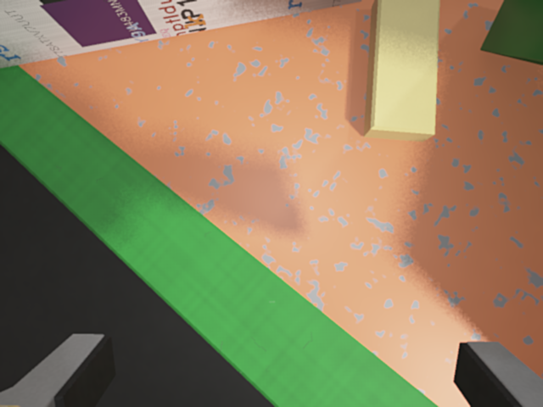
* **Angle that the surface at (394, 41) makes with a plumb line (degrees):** 90
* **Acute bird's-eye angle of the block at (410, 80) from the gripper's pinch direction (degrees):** 86
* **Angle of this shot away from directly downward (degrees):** 6
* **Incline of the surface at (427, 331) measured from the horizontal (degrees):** 0
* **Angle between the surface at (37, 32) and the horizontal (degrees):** 90
